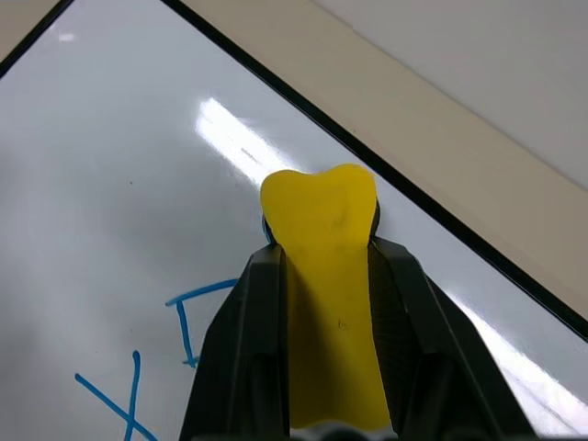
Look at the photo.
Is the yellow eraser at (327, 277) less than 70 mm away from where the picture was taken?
no

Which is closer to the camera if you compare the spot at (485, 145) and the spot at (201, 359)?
spot at (201, 359)

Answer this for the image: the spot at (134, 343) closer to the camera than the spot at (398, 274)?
no

